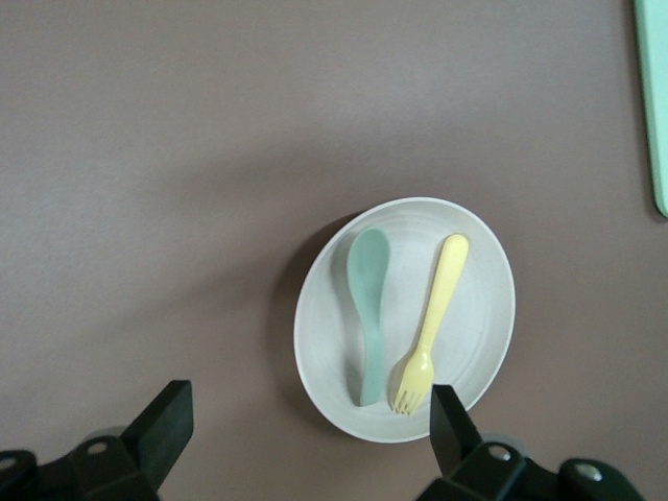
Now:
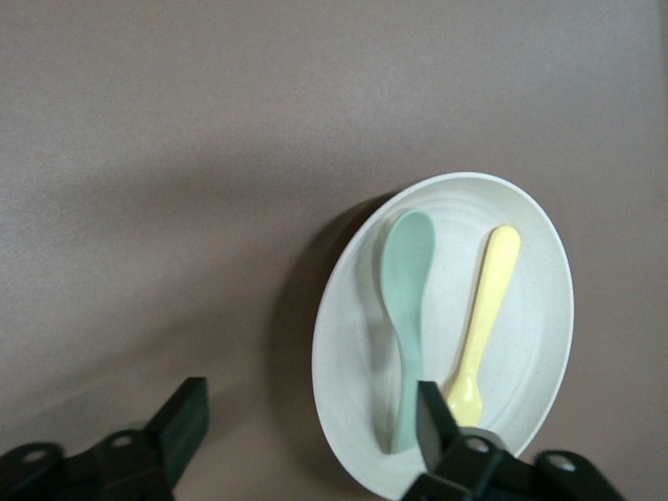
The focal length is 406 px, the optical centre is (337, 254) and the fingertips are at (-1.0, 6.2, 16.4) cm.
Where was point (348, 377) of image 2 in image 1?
[325, 347]
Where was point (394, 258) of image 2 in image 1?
[357, 262]
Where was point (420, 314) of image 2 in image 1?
[379, 305]
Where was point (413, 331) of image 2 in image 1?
[374, 317]
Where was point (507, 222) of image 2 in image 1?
[459, 232]
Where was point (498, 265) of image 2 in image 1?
[450, 265]
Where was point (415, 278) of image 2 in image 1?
[376, 277]
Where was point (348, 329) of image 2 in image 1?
[324, 312]
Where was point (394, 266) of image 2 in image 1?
[357, 268]
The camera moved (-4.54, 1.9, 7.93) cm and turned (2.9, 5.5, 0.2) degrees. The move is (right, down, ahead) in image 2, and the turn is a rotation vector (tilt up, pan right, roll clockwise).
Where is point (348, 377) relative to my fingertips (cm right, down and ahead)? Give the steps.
Same point in image 1: (325, 347)
Lens distortion: small
Corrected for the turn = (325, 347) rotated by (-2.9, -5.5, -0.2) degrees = (286, 370)
Parallax in x = 286 - 348 = -62 px
Pixels from centre = 286 - 337 = -51 px
Depth = (focal length × move right - pixels from centre × move ahead) / parallax = (406 × (-4.54) - (-51) × 7.93) / (-62) = (-1843.24 - (-404.43)) / (-62) = -1438.81 / (-62) = 23.2 cm
Right of the camera = (x - centre x) × depth / focal length = (348 - 337) × 23.2 / 406 = 0.6 cm
Down from the camera = (y - centre y) × depth / focal length = (377 - 254) × 23.2 / 406 = 7.0 cm
Offset = (right, down, depth) - fingertips = (0.6, 7.0, 23.2) - (-1.0, 6.2, 16.4) = (1.6, 0.8, 6.8) cm
If I closed now, would that point be between the fingertips? no
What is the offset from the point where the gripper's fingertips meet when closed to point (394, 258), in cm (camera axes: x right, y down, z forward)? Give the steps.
Same point in image 1: (357, 262)
Lens distortion: small
Corrected for the turn = (357, 262) rotated by (-2.9, -5.5, -0.2) degrees = (318, 283)
Parallax in x = 318 - 394 = -76 px
Pixels from centre = 318 - 337 = -19 px
Depth = (focal length × move right - pixels from centre × move ahead) / parallax = (406 × (-4.54) - (-19) × 7.93) / (-76) = (-1843.24 - (-150.67)) / (-76) = -1692.57 / (-76) = 22.3 cm
Right of the camera = (x - centre x) × depth / focal length = (394 - 337) × 22.3 / 406 = 3.1 cm
Down from the camera = (y - centre y) × depth / focal length = (258 - 254) × 22.3 / 406 = 0.2 cm
Offset = (right, down, depth) - fingertips = (3.1, 0.2, 22.3) - (-1.0, 6.2, 16.4) = (4.1, -6.0, 5.9) cm
If I closed now, would that point be between the fingertips? no
